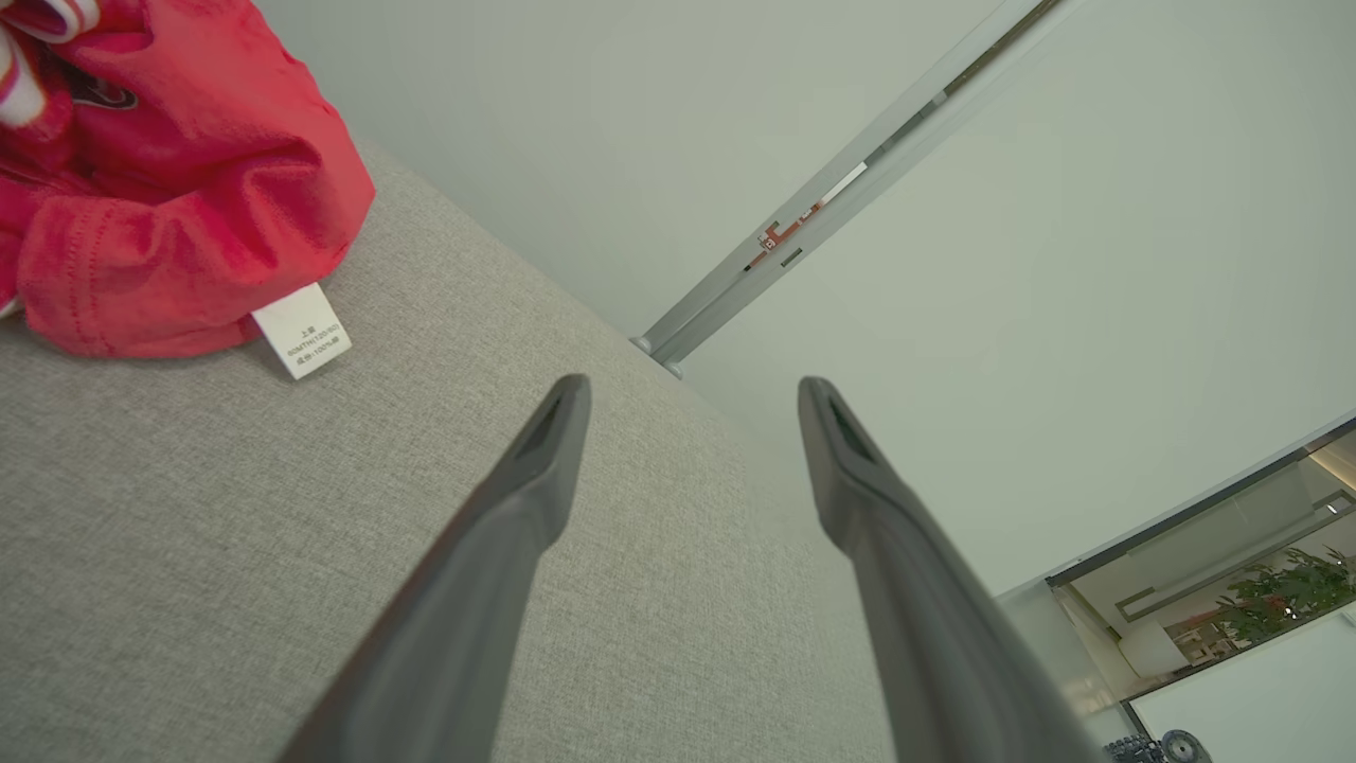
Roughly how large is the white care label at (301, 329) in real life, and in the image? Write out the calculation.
Actual span ≈ 2.9 cm
Opposite edges: (284, 298), (322, 364)
Apparent span = √((322 − 284)² + (364 − 298)²) = 76 px
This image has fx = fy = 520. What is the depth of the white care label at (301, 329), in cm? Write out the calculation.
Depth = focal length × actual span ÷ apparent span = 520 × 2.9 ÷ 76 = 19.8 cm
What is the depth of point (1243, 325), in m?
0.78
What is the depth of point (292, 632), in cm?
15.9
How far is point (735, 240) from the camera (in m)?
0.71
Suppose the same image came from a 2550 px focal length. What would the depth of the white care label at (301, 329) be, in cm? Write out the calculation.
Depth = focal length × actual span ÷ apparent span = 2550 × 2.9 ÷ 76 = 97.3 cm
